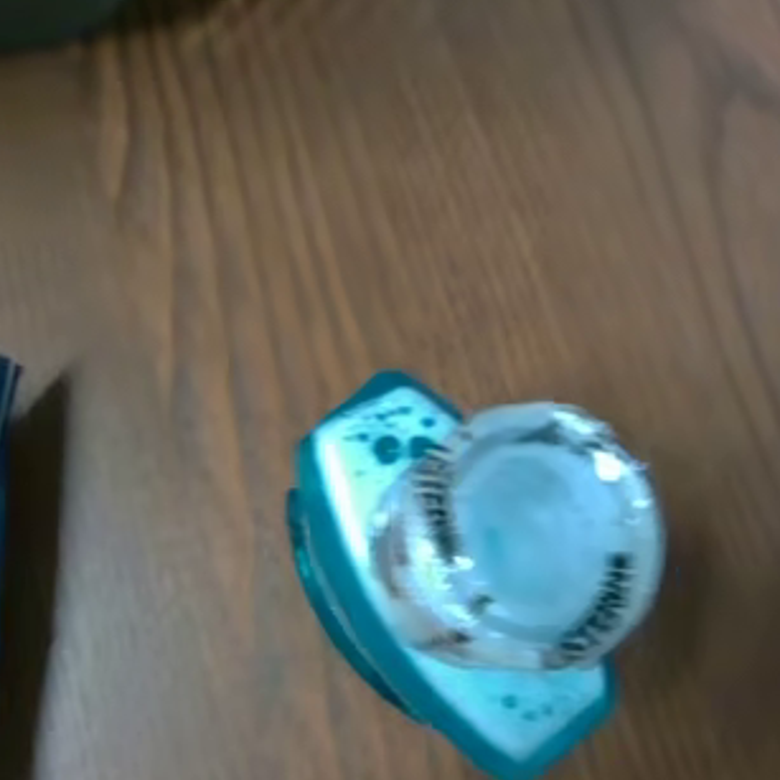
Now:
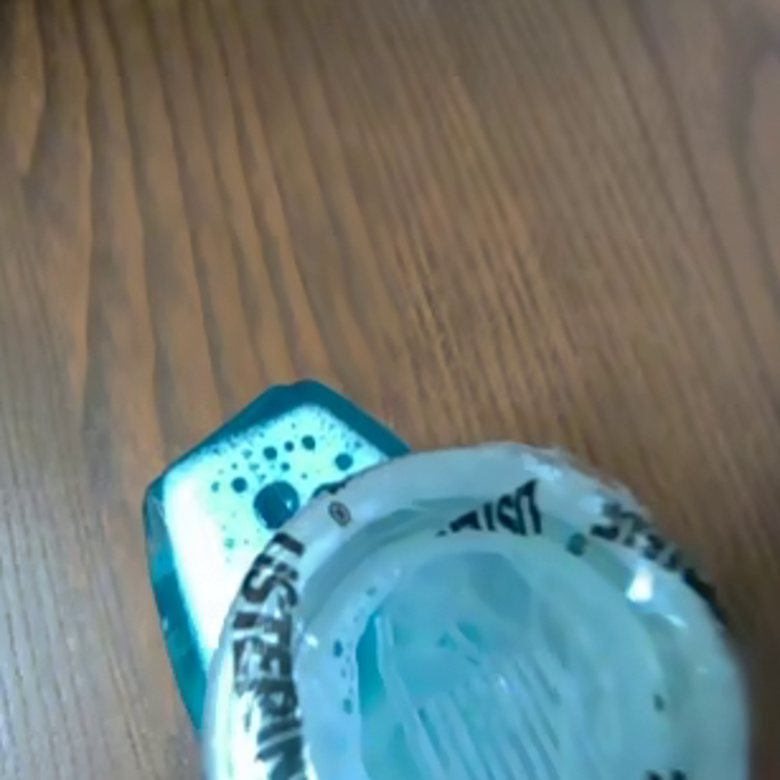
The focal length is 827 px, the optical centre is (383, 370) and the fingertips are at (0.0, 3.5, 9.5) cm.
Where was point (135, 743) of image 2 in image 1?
[221, 658]
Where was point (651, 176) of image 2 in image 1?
[635, 199]
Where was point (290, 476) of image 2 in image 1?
[394, 431]
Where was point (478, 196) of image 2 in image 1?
[491, 216]
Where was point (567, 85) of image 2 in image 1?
[565, 121]
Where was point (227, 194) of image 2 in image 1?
[282, 215]
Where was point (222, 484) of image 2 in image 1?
[351, 436]
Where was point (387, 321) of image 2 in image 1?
[417, 321]
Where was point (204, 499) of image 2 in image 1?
[340, 446]
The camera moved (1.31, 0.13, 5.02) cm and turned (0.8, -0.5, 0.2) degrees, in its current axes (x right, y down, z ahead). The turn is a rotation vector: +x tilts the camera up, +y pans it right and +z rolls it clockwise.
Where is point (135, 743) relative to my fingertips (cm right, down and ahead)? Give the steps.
Same point in image 1: (221, 658)
Lens distortion: small
With the camera's turn undone = (221, 658) rotated by (-0.8, 0.5, -0.2) degrees = (229, 671)
Shift in x = 229 - 135 = 94 px
Pixels from centre = 229 - 383 = -154 px
Depth = (focal length * move right - pixels from centre * move ahead) / shift = (827 * 1.31 - (-154) * 5.02) / 94 = (1083.37 - (-773.08)) / 94 = 1856.45 / 94 = 19.7 cm
Right of the camera = (x - centre x) * depth / focal length = (135 - 383) * 19.7 / 827 = -5.9 cm
Down from the camera = (y - centre y) * depth / focal length = (743 - 370) * 19.7 / 827 = 8.9 cm
Offset = (right, down, depth) - fingertips = (-5.9, 8.9, 19.7) - (0.0, 3.5, 9.5) = (-5.9, 5.4, 10.2) cm
Between the fingers? no
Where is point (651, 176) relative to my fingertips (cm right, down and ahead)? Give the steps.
Same point in image 1: (635, 199)
Lens distortion: small
With the camera's turn undone = (635, 199) rotated by (-0.8, 0.5, -0.2) degrees = (642, 210)
Shift in y = 210 - 176 = 34 px
Pixels from centre = 210 - 370 = -160 px
Depth = (focal length * move down - pixels from centre * move ahead) / shift = (827 * 0.13 - (-160) * 5.02) / 34 = (107.51 - (-803.2)) / 34 = 910.71 / 34 = 26.8 cm
Right of the camera = (x - centre x) * depth / focal length = (651 - 383) * 26.8 / 827 = 8.7 cm
Down from the camera = (y - centre y) * depth / focal length = (176 - 370) * 26.8 / 827 = -6.3 cm
Offset = (right, down, depth) - fingertips = (8.7, -6.3, 26.8) - (0.0, 3.5, 9.5) = (8.7, -9.8, 17.3) cm
Between the fingers? no
